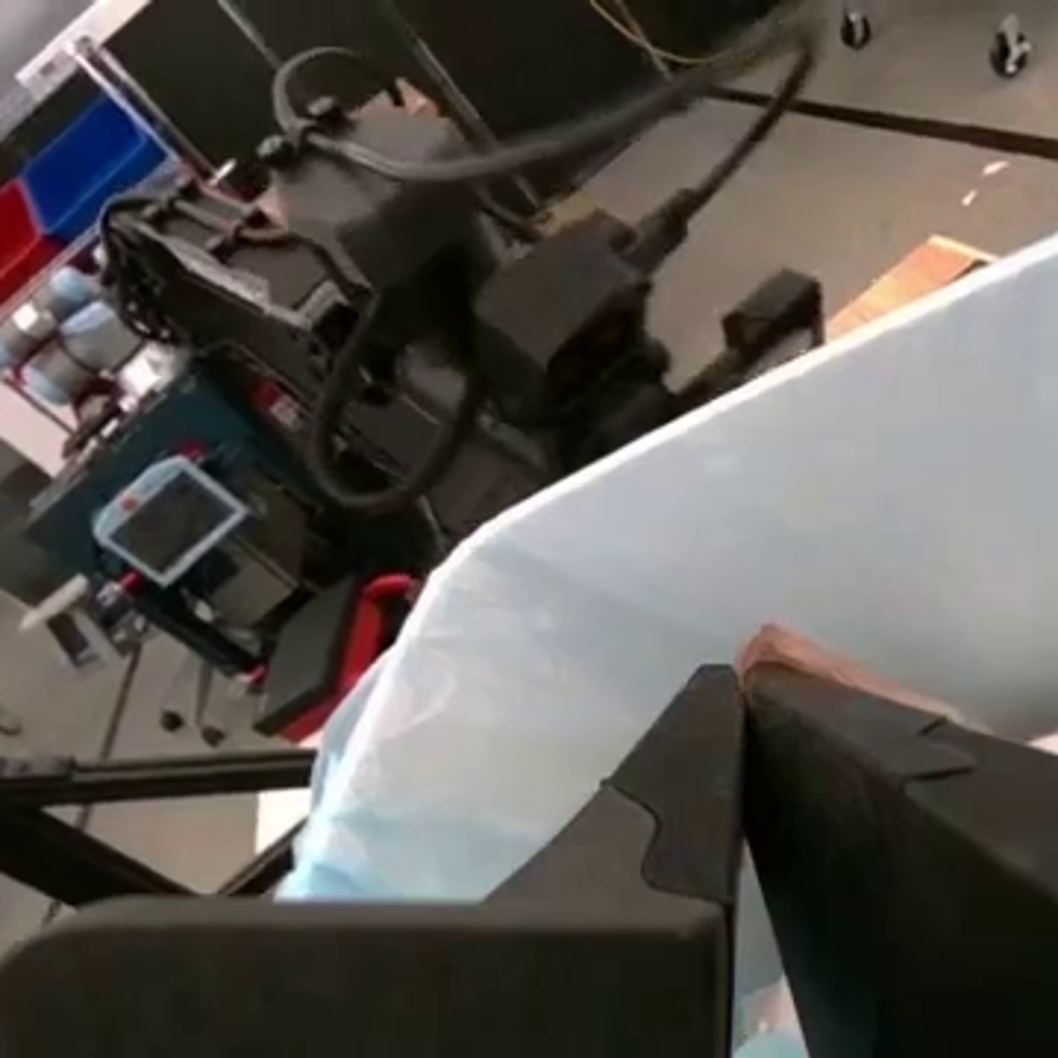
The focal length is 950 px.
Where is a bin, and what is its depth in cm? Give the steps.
Pixel: (101, 157)
Edges: (38, 215), (137, 124)
Apparent size = √((137 − 38)² + (215 − 124)²) = 134 px
True size ≈ 50.1 cm
Depth = focal length × true size ÷ apparent size = 950 × 50.1 ÷ 134 = 355.2 cm
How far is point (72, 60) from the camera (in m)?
3.819
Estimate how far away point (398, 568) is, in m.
2.637
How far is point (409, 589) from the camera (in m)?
2.260
